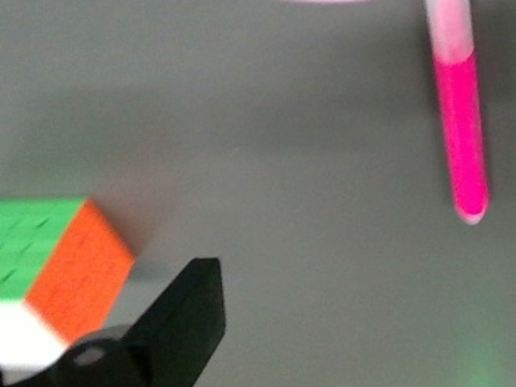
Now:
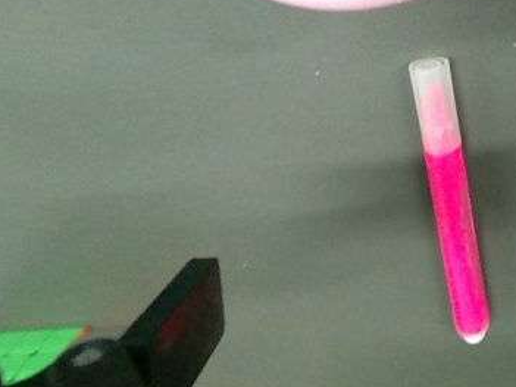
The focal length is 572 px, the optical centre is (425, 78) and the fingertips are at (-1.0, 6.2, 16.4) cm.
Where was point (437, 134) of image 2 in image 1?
[450, 44]
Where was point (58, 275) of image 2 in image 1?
[51, 155]
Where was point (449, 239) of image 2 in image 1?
[455, 134]
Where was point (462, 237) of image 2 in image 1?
[468, 133]
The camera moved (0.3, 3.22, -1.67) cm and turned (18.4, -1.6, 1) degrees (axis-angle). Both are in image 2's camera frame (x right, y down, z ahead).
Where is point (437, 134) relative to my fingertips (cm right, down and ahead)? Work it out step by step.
Same point in image 1: (450, 44)
Lens distortion: small
With the camera's turn undone = (450, 44) rotated by (-18.4, 1.6, -1) degrees = (468, 231)
Shift in y = 231 − 134 = 97 px
Pixels from centre = 231 − 78 = 153 px
Depth = (focal length × move down − pixels from centre × move ahead) / shift = (572 × 3.22 − 153 × (-1.67)) / 97 = (1841.84 − (-255.51)) / 97 = 2097.35 / 97 = 21.6 cm
Right of the camera = (x − centre x) × depth / focal length = (437 − 425) × 21.6 / 572 = 0.5 cm
Down from the camera = (y − centre y) × depth / focal length = (134 − 78) × 21.6 / 572 = 2.1 cm
Offset = (right, down, depth) − fingertips = (0.5, 2.1, 21.6) − (-1.0, 6.2, 16.4) = (1.5, -4.1, 5.2) cm
Between the fingers? no
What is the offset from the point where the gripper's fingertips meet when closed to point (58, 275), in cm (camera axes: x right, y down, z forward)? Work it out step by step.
Same point in image 1: (51, 155)
Lens distortion: small
With the camera's turn undone = (51, 155) rotated by (-18.4, 1.6, -1) degrees = (39, 362)
Shift in y = 362 − 275 = 87 px
Pixels from centre = 362 − 78 = 284 px
Depth = (focal length × move down − pixels from centre × move ahead) / shift = (572 × 3.22 − 284 × (-1.67)) / 87 = (1841.84 − (-474.28)) / 87 = 2316.12 / 87 = 26.6 cm
Right of the camera ≈ -17.3 cm
Down from the camera ≈ 9.3 cm
Offset = (right, down, depth) − fingertips = (-17.3, 9.3, 26.6) − (-1.0, 6.2, 16.4) = (-16.3, 3.1, 10.2) cm
Between the fingers? no
